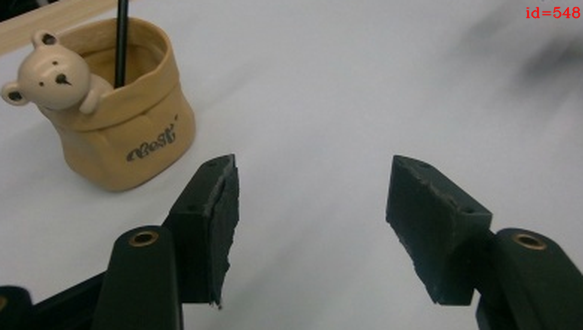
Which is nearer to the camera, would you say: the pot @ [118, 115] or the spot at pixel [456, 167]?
the pot @ [118, 115]
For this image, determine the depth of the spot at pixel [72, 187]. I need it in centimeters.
approx. 21.6 centimeters
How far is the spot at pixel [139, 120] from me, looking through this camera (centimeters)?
approx. 18.0 centimeters
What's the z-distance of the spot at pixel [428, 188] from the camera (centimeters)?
approx. 8.3 centimeters
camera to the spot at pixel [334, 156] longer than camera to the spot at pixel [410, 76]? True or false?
false
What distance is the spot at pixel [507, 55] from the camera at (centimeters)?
approx. 32.2 centimeters
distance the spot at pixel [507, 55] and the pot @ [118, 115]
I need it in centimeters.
approx. 35.1 centimeters
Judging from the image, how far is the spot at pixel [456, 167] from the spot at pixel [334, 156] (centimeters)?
approx. 9.2 centimeters
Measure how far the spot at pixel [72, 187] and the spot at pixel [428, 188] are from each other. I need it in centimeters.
approx. 22.6 centimeters
